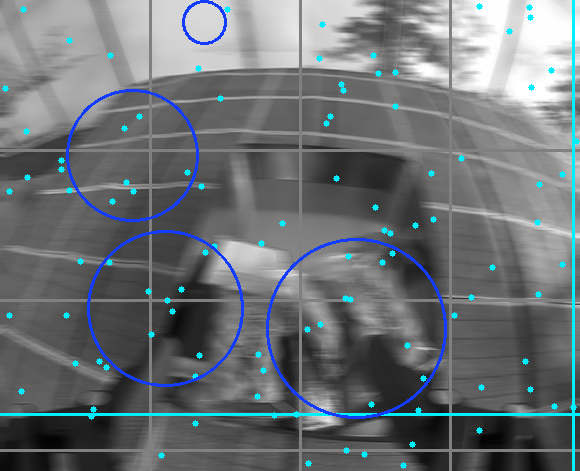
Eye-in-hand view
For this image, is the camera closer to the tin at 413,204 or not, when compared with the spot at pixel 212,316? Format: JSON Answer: {"result": false}
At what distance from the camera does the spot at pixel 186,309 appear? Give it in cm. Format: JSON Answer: {"result_cm": 18.9}
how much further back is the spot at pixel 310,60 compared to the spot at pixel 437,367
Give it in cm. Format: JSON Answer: {"result_cm": 75.5}
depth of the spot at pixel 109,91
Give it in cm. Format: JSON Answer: {"result_cm": 95.3}
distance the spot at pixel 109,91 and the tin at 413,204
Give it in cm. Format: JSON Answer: {"result_cm": 125.6}
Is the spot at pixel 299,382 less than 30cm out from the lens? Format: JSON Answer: {"result": true}
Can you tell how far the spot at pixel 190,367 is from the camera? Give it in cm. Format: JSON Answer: {"result_cm": 15.8}
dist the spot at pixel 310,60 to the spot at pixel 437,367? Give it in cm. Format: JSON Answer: {"result_cm": 102.7}
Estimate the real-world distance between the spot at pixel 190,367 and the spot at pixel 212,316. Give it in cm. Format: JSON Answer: {"result_cm": 3.9}
